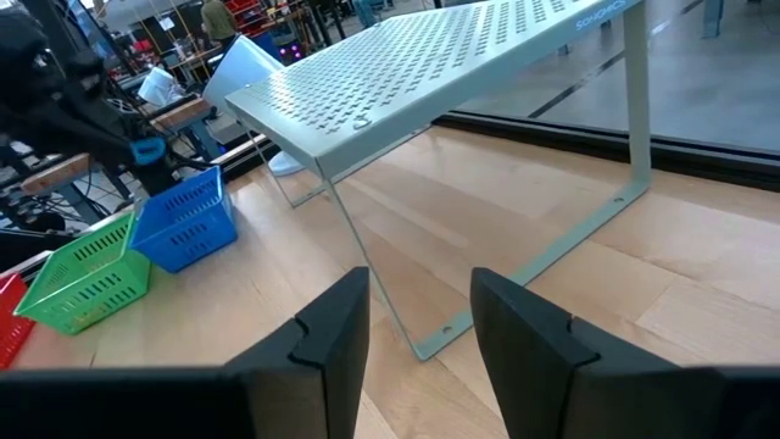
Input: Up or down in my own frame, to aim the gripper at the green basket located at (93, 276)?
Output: down
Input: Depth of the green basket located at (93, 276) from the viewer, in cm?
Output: 41.3 cm
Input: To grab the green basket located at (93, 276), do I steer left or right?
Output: left
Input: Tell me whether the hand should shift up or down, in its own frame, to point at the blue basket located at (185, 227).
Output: down
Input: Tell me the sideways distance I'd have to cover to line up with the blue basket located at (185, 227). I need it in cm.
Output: 24.3 cm to the left
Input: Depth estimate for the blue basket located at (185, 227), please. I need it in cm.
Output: 45.0 cm
